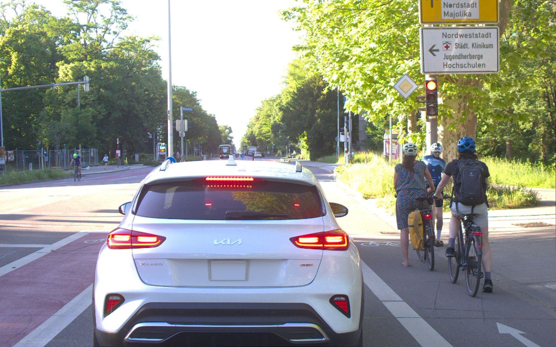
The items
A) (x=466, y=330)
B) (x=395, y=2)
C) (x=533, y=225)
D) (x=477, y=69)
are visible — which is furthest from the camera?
(x=395, y=2)

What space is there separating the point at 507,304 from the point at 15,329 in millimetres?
5080

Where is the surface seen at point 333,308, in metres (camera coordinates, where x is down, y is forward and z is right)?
(0.86, 6.20, 0.36)

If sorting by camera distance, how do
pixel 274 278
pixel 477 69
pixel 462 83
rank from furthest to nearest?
pixel 462 83 > pixel 477 69 > pixel 274 278

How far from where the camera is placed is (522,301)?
1074cm

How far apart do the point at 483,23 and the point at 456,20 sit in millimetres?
637

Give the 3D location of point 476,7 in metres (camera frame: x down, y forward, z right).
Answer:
(-3.61, 22.22, 4.49)

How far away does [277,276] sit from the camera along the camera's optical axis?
6.05 m

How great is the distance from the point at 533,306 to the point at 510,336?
188 cm

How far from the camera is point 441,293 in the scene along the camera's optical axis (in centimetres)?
1122

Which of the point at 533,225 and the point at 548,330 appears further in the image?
the point at 533,225

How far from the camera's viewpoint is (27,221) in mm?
21662

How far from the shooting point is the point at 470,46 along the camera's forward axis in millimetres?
22216

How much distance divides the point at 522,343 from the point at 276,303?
309 centimetres

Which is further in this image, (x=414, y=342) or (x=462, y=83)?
(x=462, y=83)

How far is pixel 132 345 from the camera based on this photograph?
607 centimetres

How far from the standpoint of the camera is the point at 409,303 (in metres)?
10.5

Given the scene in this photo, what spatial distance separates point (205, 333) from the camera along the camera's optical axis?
6021 mm

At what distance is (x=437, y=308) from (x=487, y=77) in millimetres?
16479

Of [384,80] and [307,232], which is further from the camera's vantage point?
[384,80]

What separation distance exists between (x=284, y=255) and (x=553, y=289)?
21.0 ft

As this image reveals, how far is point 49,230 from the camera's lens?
64.0 ft

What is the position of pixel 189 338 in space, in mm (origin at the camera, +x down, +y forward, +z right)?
(1025, 6080, -531)
